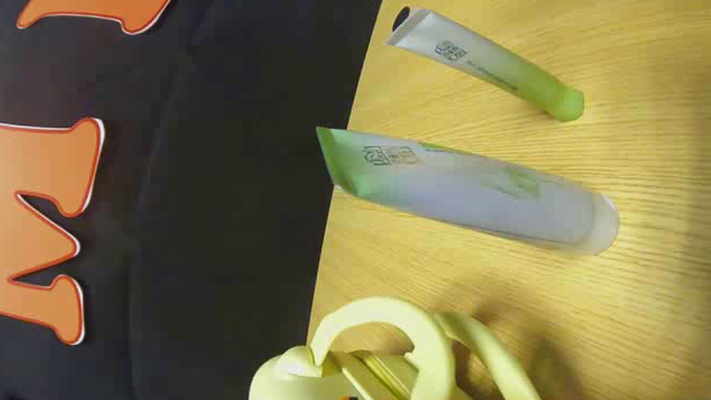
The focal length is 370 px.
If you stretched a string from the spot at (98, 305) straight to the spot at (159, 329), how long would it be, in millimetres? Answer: Just about 66 mm.
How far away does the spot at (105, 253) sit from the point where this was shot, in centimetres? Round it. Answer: Somewhere near 28 cm.
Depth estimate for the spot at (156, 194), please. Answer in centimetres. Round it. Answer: About 31 cm.
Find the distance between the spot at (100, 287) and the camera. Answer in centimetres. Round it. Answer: 27 cm from the camera.
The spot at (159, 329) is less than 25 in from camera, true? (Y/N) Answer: Y.
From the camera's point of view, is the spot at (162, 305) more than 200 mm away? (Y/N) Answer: Y.
